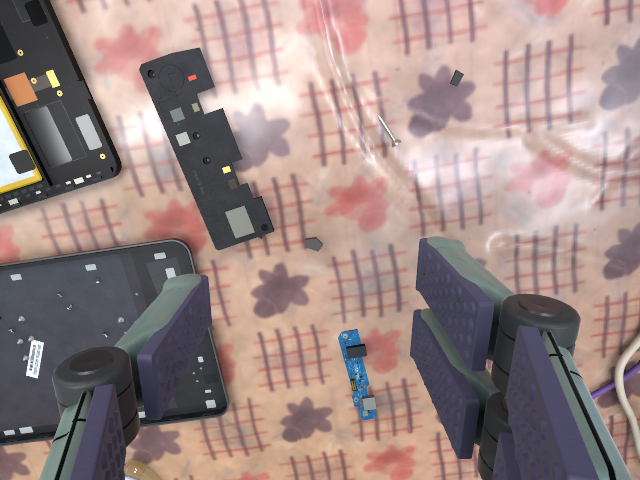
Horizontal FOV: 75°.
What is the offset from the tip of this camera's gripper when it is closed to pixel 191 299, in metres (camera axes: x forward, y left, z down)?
(-0.006, 0.036, -0.007)

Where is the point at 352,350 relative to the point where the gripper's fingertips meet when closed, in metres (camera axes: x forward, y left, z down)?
(0.138, -0.023, 0.046)

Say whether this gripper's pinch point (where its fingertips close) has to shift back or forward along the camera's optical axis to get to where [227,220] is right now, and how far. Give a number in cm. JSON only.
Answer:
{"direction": "forward", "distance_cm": 11.1}

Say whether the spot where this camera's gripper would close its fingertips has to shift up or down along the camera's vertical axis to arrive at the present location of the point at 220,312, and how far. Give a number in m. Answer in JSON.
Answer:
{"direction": "down", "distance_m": 0.021}

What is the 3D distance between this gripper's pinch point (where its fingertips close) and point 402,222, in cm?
13.2

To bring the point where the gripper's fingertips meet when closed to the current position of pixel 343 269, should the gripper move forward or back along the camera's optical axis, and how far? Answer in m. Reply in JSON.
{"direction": "forward", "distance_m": 0.125}

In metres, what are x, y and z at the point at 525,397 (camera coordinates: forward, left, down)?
(0.071, -0.035, 0.027)

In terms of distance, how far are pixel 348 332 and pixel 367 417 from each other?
6.7 centimetres

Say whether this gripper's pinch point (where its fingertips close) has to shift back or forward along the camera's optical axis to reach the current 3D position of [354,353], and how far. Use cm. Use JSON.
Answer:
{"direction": "forward", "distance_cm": 13.8}

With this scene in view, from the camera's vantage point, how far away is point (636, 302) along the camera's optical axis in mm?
263

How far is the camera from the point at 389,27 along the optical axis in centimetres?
21.4

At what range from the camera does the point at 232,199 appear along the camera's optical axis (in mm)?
236

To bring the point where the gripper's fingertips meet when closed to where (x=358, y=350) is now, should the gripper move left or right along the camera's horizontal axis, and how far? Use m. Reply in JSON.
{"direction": "right", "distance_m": 0.027}

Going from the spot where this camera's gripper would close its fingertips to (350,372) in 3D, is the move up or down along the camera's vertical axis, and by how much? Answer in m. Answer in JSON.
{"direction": "down", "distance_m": 0.062}

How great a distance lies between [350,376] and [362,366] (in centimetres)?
1.1

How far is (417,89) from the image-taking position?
223 millimetres

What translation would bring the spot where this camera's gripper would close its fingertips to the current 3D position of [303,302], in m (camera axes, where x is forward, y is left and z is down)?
(0.131, 0.008, 0.014)

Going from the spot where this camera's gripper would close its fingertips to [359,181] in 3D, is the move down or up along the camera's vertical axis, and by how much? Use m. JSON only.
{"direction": "up", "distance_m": 0.058}

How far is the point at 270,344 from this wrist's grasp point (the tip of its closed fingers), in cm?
14.9
